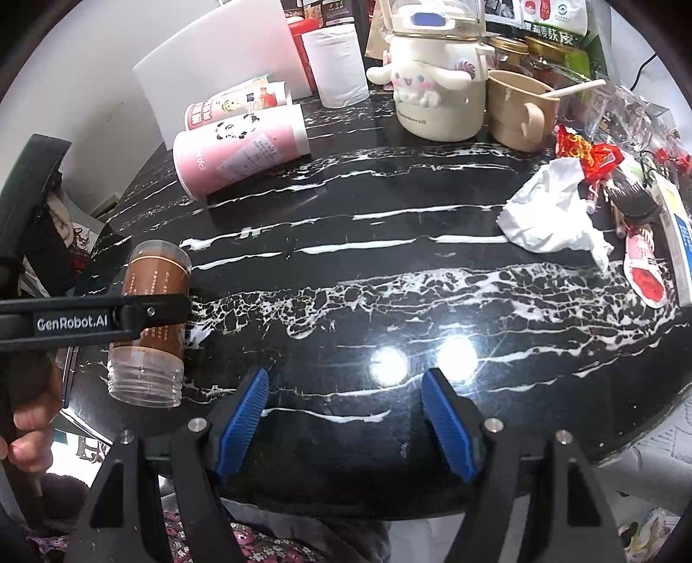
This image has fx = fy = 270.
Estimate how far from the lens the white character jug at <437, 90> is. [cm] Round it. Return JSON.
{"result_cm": 17}
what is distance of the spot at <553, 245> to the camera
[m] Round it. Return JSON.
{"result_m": 0.14}
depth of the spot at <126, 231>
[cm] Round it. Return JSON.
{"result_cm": 32}
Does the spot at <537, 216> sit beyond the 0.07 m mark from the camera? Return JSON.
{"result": true}
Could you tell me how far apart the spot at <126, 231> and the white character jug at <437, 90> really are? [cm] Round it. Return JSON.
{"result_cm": 47}
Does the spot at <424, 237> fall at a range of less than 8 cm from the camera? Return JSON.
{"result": false}
